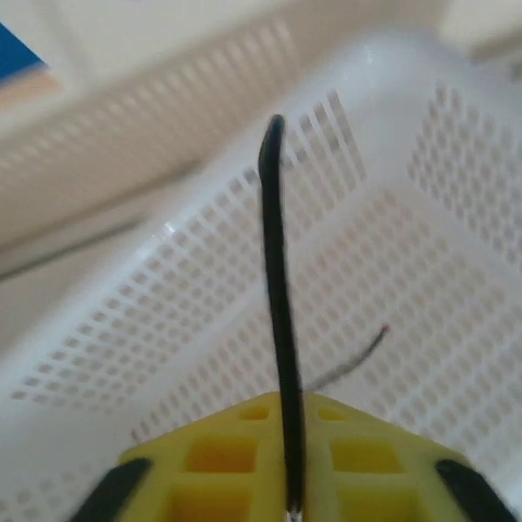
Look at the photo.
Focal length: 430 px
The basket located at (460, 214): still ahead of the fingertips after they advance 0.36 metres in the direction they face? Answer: no
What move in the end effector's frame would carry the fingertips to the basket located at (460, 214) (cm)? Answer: Measured from the fingertips in the gripper's own frame, the basket located at (460, 214) lies 10.8 centimetres to the right, 2.5 centimetres down and 19.1 centimetres forward.
